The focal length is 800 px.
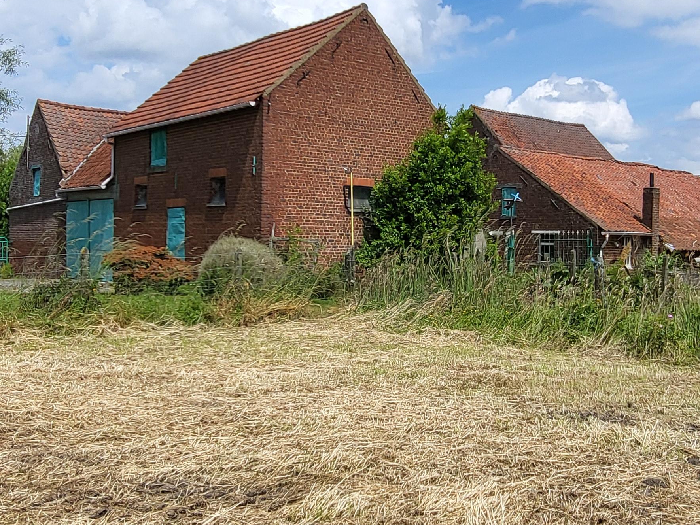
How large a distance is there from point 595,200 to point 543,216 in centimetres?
199

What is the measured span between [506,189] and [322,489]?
21396 millimetres

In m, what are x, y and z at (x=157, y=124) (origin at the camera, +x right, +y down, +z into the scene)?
(-5.05, -3.65, 21.38)

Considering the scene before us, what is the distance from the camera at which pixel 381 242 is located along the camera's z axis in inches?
662

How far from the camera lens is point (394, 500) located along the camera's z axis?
4.01m

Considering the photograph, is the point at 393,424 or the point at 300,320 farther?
the point at 300,320

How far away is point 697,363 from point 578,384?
2.04 meters

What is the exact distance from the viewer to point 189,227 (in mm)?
20654

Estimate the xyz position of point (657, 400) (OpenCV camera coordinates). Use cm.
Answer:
(253, 113, 650)

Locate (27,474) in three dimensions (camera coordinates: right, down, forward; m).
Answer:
(-1.77, 1.17, 4.52)

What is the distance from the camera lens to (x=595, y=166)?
1118 inches

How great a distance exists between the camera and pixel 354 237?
20493mm

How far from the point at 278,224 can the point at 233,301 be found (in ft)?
20.7

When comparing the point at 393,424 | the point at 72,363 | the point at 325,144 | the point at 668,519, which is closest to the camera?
the point at 668,519

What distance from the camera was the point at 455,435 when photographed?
210 inches

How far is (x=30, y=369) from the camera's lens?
8139 millimetres

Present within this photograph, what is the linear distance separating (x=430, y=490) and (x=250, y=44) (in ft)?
64.5

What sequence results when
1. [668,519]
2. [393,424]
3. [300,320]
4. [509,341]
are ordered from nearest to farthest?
[668,519], [393,424], [509,341], [300,320]

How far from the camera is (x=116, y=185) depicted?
2418cm

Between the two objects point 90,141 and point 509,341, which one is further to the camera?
point 90,141

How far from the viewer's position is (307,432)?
5.41m

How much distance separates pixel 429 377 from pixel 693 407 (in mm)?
2405

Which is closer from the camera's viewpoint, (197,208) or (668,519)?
(668,519)
